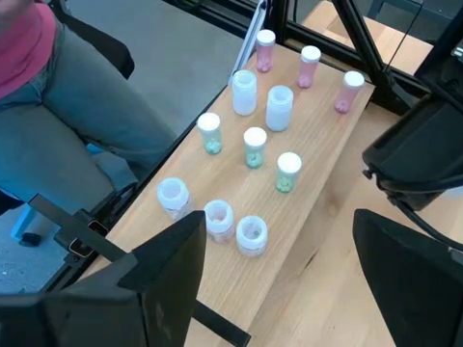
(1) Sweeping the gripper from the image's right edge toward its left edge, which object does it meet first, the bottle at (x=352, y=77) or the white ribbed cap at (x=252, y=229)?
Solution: the bottle
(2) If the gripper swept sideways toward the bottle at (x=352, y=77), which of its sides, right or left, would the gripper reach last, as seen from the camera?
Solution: right
